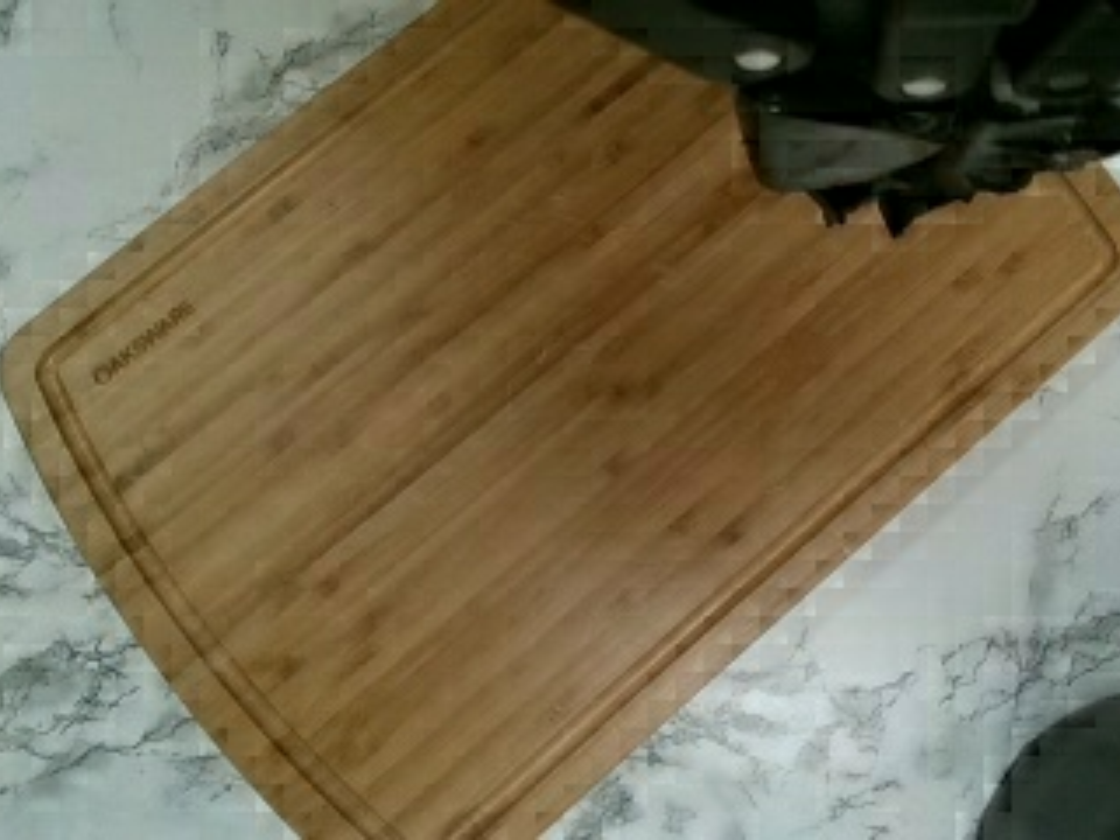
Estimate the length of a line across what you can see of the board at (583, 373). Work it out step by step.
Actual size ≈ 29.4 cm
Edge pixels: (327, 89), (790, 604)
Apparent size = √((790 − 327)² + (604 − 89)²) = 693 px
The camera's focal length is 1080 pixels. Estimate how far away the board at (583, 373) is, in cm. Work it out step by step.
Distance from the camera = focal length × actual size / apparent size = 1080 × 29.4 / 693 = 45.8 cm
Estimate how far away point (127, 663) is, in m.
0.42
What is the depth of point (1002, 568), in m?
0.43
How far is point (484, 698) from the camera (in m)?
0.42
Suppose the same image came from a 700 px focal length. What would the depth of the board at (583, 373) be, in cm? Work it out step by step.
Distance from the camera = focal length × actual size / apparent size = 700 × 29.4 / 693 = 29.7 cm
